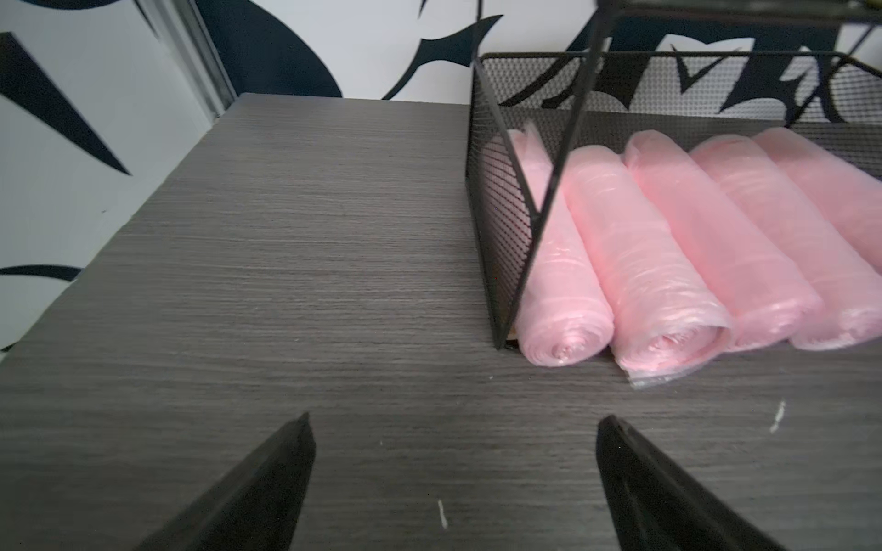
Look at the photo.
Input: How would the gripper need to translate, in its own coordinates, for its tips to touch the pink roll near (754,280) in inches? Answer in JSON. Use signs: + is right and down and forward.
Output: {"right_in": 5.8, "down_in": -0.6, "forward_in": 2.7}
